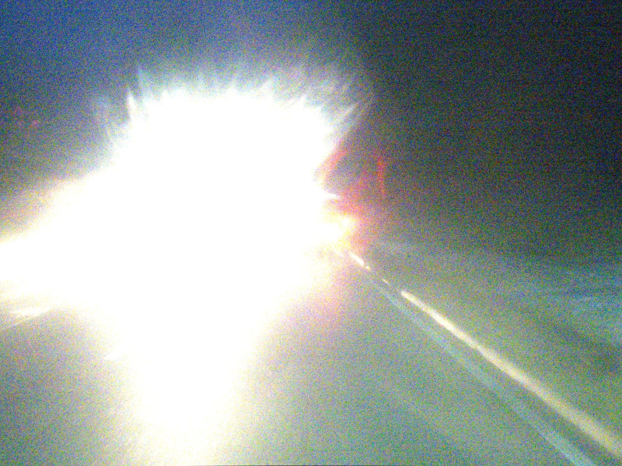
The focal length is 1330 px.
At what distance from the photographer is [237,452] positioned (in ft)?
24.8

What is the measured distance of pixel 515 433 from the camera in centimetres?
832

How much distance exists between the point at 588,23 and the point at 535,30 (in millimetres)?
1419

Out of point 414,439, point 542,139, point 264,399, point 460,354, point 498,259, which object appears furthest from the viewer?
point 542,139

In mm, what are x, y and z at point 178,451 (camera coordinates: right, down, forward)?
(-762, 1246, 7650)

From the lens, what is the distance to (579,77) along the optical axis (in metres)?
35.4

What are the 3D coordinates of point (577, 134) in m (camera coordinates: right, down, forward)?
(6.82, -2.51, 34.22)

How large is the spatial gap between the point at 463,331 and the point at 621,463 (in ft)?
23.6

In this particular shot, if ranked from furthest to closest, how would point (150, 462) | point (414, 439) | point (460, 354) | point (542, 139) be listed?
point (542, 139) > point (460, 354) > point (414, 439) > point (150, 462)

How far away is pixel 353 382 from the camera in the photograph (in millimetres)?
10360

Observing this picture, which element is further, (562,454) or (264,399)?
(264,399)

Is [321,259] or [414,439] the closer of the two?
[414,439]

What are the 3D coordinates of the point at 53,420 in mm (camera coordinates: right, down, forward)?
(-1666, 1204, 8593)

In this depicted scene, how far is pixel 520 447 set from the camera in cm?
803

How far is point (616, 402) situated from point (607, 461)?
1.33 meters

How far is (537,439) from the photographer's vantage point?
8.22m

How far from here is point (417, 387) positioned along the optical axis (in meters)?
10.2

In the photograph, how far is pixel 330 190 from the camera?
3292 cm

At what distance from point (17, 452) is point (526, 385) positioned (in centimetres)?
458

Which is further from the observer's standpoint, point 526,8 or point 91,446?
point 526,8

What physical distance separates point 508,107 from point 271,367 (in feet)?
107

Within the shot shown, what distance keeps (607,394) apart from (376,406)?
64.0 inches

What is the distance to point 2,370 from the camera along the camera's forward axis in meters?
11.3
